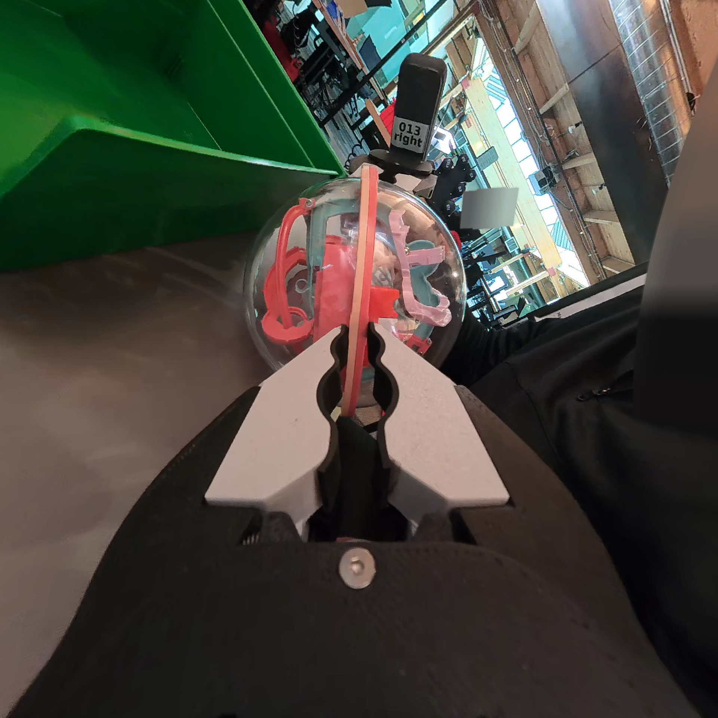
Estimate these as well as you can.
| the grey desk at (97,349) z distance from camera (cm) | 15.7 |
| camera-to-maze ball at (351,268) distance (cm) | 15.1 |
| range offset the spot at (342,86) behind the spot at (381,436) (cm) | 367.6 |
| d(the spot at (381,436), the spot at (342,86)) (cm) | 502.5 |
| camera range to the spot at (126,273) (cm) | 18.8 |
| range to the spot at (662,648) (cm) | 17.1 |
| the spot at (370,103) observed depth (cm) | 155.6 |
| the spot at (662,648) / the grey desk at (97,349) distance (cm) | 35.3 |
